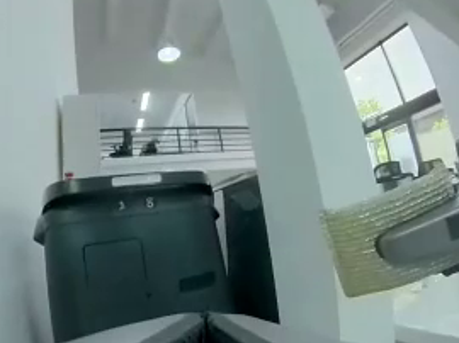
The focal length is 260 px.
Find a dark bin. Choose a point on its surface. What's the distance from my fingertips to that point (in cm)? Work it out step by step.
Where the fingertips would meet: at (221, 306), depth ~ 11.0 cm
Dark bin: at (133, 252), depth ~ 69.4 cm
Ahead = object depth - fingertip depth = 69.4 - 11.0 = 58.4 cm
Right of the fingertips ~ -20.5 cm
Down from the fingertips ~ 12.6 cm
Distance = sqrt(ahead**2 + right**2 + down**2) = sqrt(58.4**2 + (-20.5)**2 + 12.6**2) = 63.2 cm
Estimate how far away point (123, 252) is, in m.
0.68
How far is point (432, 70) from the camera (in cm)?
350.3
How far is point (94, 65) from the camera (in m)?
4.89
